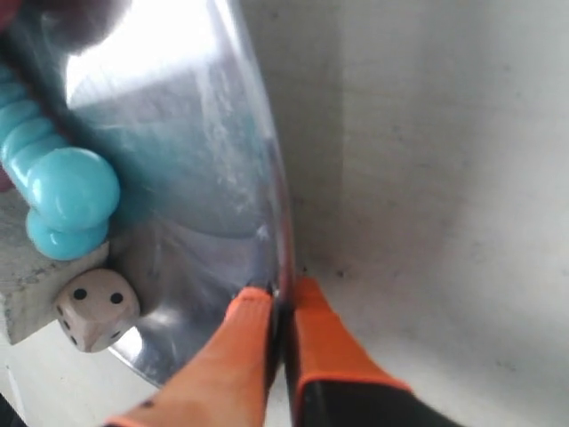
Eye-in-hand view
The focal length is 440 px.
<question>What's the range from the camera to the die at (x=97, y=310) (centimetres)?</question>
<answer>~16.9 centimetres</answer>
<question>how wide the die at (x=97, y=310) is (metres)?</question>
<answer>~0.030 metres</answer>
